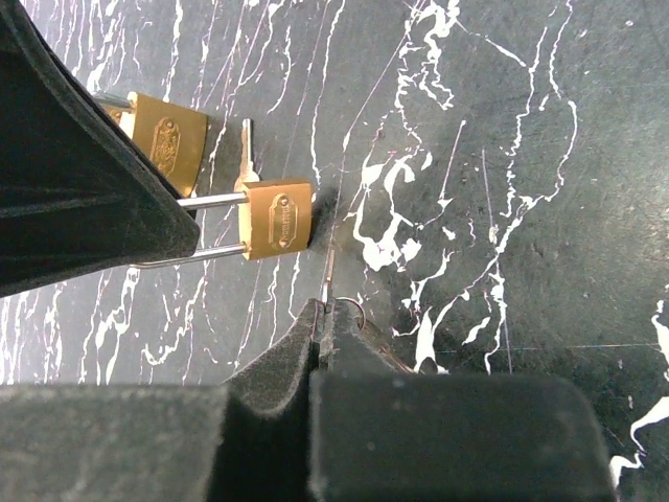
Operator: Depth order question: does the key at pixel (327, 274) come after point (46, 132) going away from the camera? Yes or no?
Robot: Yes.
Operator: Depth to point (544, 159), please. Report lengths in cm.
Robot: Around 13 cm.
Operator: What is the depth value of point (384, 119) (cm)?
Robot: Around 17 cm.
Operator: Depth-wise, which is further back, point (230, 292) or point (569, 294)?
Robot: Point (230, 292).
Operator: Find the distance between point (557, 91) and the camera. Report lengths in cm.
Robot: Around 13 cm.
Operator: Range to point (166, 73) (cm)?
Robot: Around 29 cm.
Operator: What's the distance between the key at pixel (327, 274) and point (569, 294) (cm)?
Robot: Around 9 cm.
